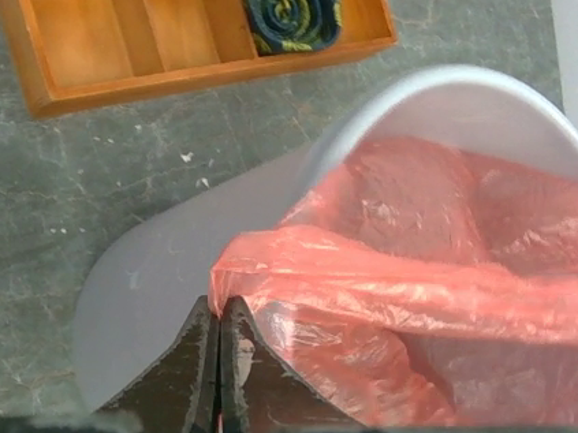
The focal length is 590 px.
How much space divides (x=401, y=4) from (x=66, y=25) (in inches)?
15.21

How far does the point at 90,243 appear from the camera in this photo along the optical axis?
1.350 ft

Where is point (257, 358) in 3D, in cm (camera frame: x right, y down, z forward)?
(-0.6, 2.4, 9.9)

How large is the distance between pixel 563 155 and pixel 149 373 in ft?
0.882

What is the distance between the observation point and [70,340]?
1.290ft

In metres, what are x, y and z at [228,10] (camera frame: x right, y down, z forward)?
(-0.049, -0.165, 0.473)

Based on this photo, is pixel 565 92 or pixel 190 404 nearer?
pixel 190 404

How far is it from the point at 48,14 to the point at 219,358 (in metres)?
0.384

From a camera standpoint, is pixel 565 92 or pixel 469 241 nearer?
pixel 469 241

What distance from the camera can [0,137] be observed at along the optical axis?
0.381 meters

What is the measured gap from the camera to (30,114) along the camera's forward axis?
0.395m

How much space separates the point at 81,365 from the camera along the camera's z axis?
1.249 feet

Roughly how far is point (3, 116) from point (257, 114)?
21.6 centimetres

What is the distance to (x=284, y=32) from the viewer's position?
486mm

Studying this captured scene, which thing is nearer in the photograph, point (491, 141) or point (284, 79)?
point (491, 141)

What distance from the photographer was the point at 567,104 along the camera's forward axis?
88.3 cm

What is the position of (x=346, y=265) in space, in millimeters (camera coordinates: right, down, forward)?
(15, 14, 163)

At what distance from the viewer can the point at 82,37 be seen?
1.388 ft

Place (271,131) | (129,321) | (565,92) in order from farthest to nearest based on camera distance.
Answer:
1. (565,92)
2. (271,131)
3. (129,321)

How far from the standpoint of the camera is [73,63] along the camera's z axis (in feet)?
1.362

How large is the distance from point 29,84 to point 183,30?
146mm

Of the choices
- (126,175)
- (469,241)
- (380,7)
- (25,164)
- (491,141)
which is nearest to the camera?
(469,241)

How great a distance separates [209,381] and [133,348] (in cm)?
23.8
